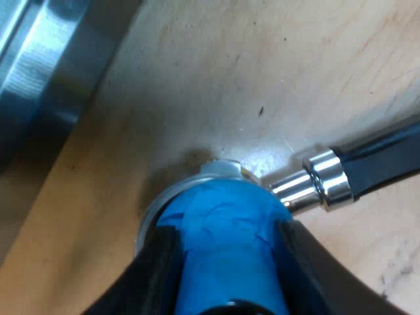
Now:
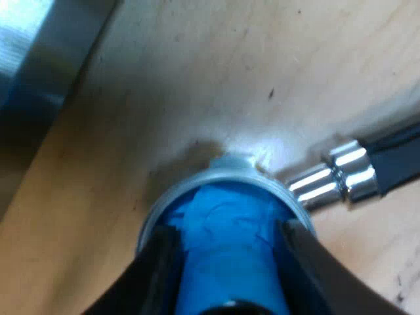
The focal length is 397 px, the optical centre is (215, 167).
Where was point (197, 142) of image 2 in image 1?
[193, 155]
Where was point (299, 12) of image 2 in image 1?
[285, 40]
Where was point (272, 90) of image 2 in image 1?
[262, 108]
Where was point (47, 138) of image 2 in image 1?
[61, 153]
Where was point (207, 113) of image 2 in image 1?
[204, 129]
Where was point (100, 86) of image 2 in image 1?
[109, 107]
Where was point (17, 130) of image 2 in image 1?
[38, 145]
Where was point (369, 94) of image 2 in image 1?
[348, 110]
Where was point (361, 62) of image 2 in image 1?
[341, 82]
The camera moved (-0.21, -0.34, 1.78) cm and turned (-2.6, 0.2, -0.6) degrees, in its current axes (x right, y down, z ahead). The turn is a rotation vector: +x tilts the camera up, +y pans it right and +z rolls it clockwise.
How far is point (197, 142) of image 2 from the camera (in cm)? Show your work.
In image 1: (193, 155)
Lens distortion: small
Without the rotation = (193, 155) rotated by (2.6, -0.2, 0.6) degrees = (192, 137)
Shift in x = 192 - 197 = -5 px, too small to triangulate
Depth ≈ 16.1 cm
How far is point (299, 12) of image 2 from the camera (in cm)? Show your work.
In image 1: (285, 40)
Lens distortion: small
Without the rotation = (285, 40) rotated by (2.6, -0.2, 0.6) degrees = (286, 21)
Shift in x = 286 - 299 = -13 px
Pixels from centre = 286 - 215 = 71 px
Depth = (focal length * move right - pixels from centre * move ahead) / shift = (397 * (-0.21) - 71 * 1.78) / (-13) = (-83.37 - 126.38) / (-13) = -209.75 / (-13) = 16.1 cm
